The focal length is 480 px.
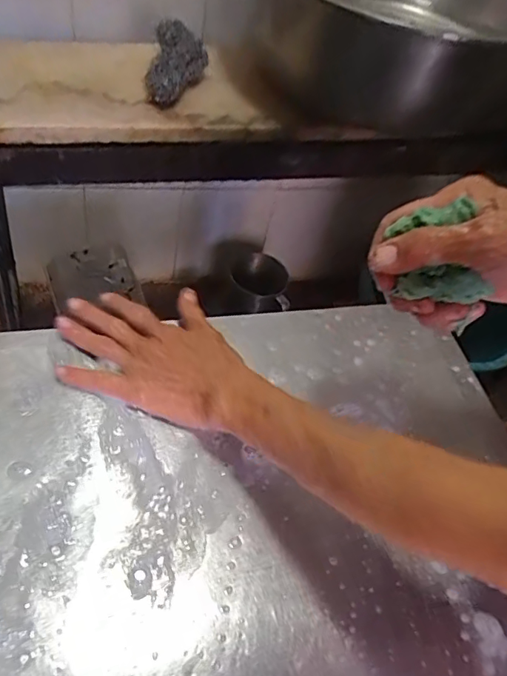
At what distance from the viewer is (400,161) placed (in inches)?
30.53

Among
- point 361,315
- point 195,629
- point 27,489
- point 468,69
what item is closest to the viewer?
point 195,629

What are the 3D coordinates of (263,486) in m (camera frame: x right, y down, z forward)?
(0.004, 0.120, 0.370)

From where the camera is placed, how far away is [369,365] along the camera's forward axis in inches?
18.94

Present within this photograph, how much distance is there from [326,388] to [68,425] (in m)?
0.229

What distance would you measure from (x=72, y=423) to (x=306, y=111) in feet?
1.637

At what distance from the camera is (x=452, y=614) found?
33.7 cm

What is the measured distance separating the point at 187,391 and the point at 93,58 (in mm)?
487

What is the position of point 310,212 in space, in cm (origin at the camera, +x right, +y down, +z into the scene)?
(9.4, -23.8, 119.8)

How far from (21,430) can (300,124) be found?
0.507m

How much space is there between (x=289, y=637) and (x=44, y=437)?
23.4 centimetres

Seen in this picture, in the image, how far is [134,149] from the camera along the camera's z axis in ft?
1.982

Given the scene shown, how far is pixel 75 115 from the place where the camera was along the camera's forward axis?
22.62 inches

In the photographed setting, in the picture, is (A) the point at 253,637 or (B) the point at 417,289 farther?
(B) the point at 417,289

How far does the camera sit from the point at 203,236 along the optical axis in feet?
3.852

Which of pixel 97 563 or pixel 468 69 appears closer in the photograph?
pixel 97 563

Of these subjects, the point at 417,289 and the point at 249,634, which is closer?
the point at 249,634

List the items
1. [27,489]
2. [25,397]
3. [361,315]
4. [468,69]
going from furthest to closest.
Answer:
1. [468,69]
2. [361,315]
3. [25,397]
4. [27,489]

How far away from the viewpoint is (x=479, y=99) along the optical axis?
0.682 m

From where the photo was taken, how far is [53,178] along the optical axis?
0.587 metres

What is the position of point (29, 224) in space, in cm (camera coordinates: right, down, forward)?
(-49.3, -22.6, 104.9)

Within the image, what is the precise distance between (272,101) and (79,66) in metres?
0.231

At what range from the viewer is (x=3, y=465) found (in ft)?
1.063
